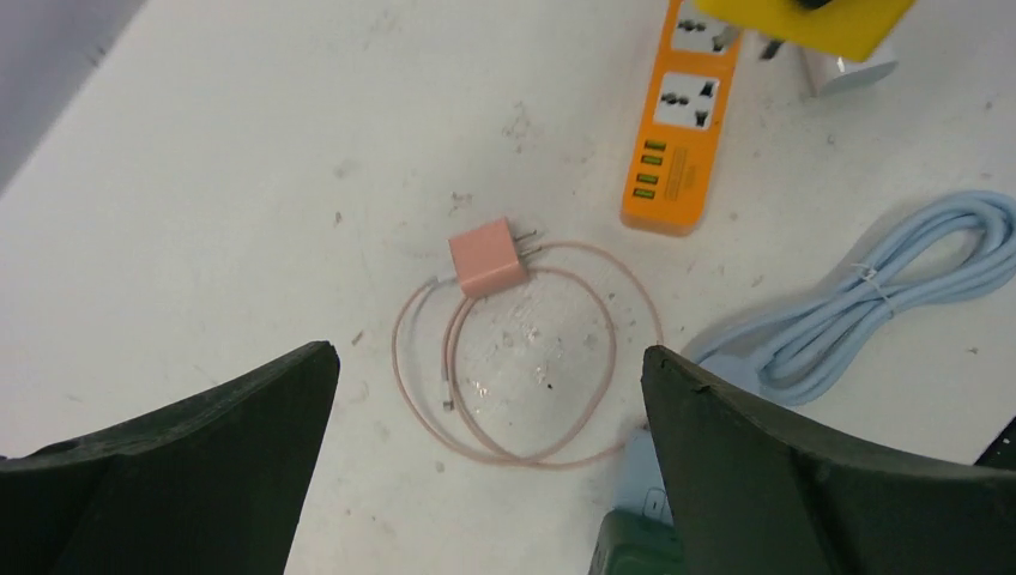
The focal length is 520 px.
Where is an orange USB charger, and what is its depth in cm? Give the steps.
Location: (693, 71)
Edge pixels: (644, 109), (721, 126)
Span in the image = √((721 − 644)² + (126 − 109)²) = 79 px
Real span ≈ 4.8 cm
Distance = focal length × real span / span in the image = 520 × 4.8 / 79 = 31.6 cm
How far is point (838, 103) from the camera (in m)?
0.332
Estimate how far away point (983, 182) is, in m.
0.311
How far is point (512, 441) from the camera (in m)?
0.351
